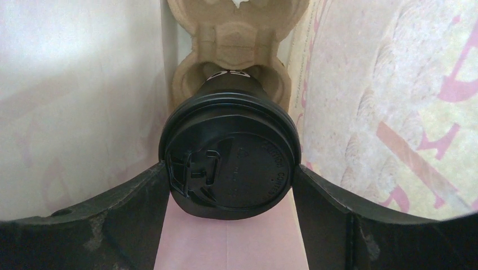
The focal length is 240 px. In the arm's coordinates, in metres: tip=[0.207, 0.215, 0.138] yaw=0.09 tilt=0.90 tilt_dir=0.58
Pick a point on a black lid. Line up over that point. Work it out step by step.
Black lid: at (229, 147)
Going straight down, the gripper lands at: (231, 167)
Offset right in the image ≈ -0.008 m
Offset up in the image ≈ 0.021 m
Image right, in the arm's axes = (cos(yaw), sin(yaw)) = (cos(0.09), sin(0.09)) = (0.996, 0.090)
Image up, in the arm's axes = (-sin(yaw), cos(yaw)) = (-0.090, 0.996)
Move = offset right × image right + offset up × image up = -0.008 × (0.996, 0.090) + 0.021 × (-0.090, 0.996) = (-0.010, 0.020) m
Target = tip + move = (0.207, 0.215) + (-0.010, 0.020) = (0.197, 0.235) m
Length of the move = √((-0.010)² + 0.020²) = 0.022 m
Lined up before the move (within 0.02 m)? 0.022 ≥ 0.02, so no
